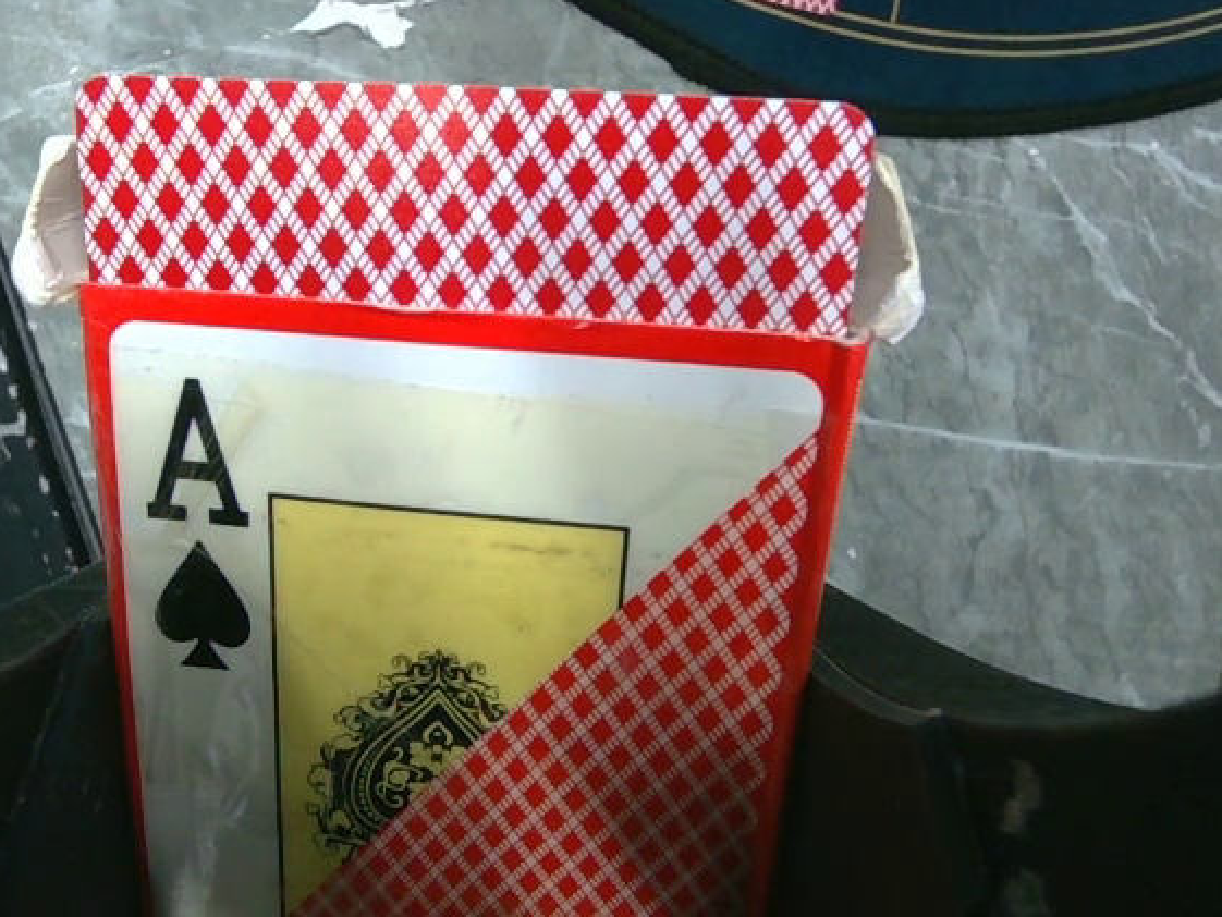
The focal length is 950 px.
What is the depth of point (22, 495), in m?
0.306
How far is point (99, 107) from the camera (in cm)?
7.6
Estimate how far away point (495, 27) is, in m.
0.285
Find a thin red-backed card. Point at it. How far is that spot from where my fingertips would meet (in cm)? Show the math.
Where the fingertips would meet: pixel (461, 508), depth ≈ 14.9 cm
Thin red-backed card: pixel (451, 290), depth ≈ 7.5 cm
Forward = object depth − fingertip depth = 7.5 − 14.9 = -7.4 cm
Right of the fingertips ≈ 0.2 cm
Down from the fingertips ≈ -2.7 cm
Total distance = √(forward² + right² + down²) = √((-7.4)² + 0.2² + (-2.7)²) = 7.9 cm
